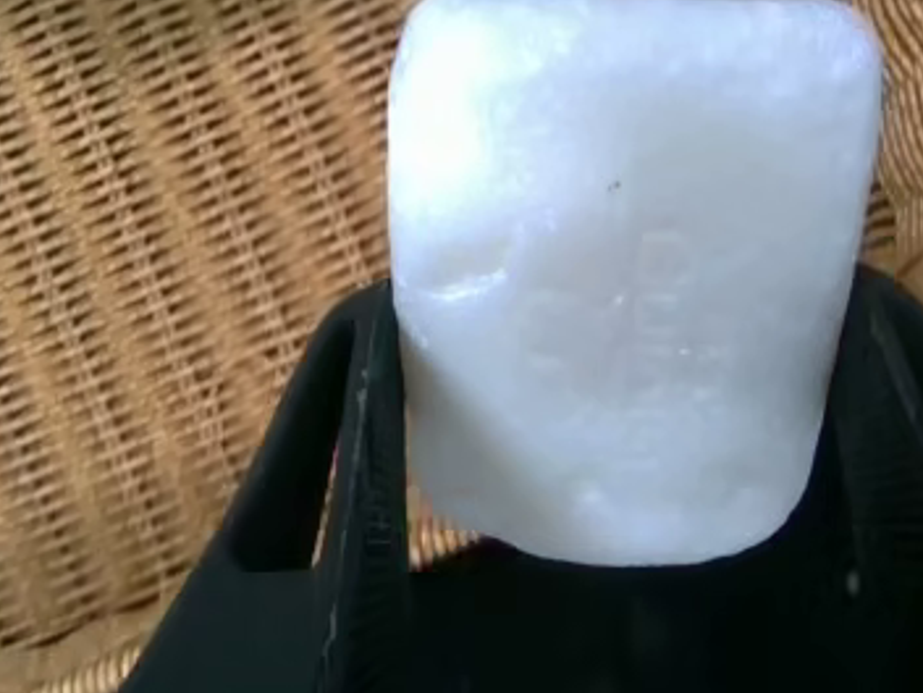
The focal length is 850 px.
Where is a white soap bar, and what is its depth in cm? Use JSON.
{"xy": [638, 122], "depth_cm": 9.9}
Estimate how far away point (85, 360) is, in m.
0.25
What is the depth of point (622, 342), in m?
0.11
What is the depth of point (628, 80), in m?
0.10
